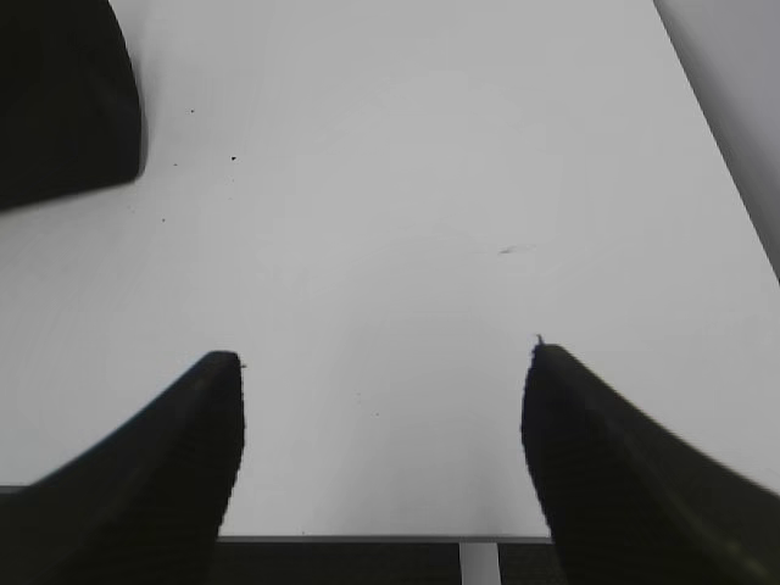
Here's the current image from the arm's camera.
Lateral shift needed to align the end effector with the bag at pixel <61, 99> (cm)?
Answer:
It's 19.5 cm to the left.
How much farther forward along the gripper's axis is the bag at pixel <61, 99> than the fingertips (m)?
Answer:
It's 0.289 m.
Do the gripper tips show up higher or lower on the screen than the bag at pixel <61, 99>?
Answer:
The gripper tips are lower in the image.
